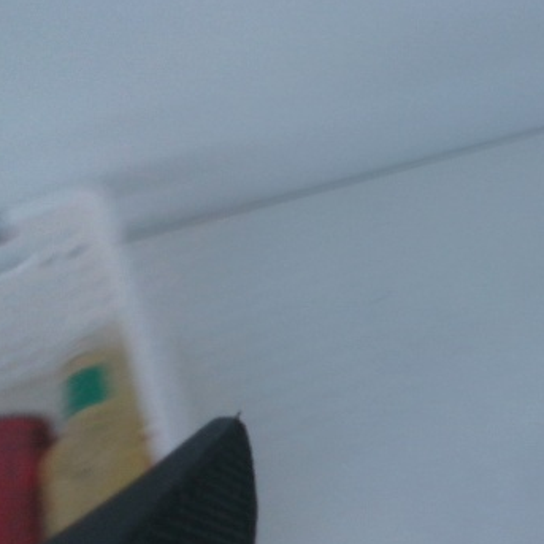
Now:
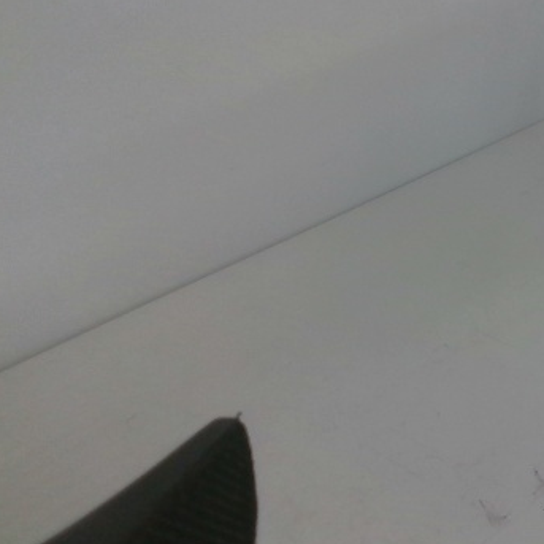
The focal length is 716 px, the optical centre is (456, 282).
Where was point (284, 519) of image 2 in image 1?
[529, 469]
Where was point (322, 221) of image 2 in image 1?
out of view
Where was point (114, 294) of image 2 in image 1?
[376, 155]
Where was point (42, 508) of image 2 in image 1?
[270, 376]
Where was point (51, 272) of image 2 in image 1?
[322, 116]
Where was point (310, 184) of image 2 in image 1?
out of view
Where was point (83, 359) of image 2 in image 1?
[330, 220]
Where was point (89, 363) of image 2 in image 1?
[337, 227]
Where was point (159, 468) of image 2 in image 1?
on the gripper
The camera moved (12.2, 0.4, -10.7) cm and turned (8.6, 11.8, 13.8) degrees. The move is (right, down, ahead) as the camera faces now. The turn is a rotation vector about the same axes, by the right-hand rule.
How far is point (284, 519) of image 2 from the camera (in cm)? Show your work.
Same point in image 1: (529, 469)
Lens distortion: small
Corrected for the turn = (529, 469) rotated by (-8.6, -11.8, -13.8) degrees = (440, 581)
Disparity in x = 440 - 284 = 156 px
Pixels from centre = 440 - 456 = -16 px
Depth = (focal length * move right - pixels from centre * move ahead) / disparity = (716 * 12.2 - (-16) * (-10.7)) / 156 = (8735.2 - 171.2) / 156 = 8564 / 156 = 54.9 cm
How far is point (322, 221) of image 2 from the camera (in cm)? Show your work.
Same point in image 1: out of view, so can't triangulate
Estimated depth ~ 76.9 cm
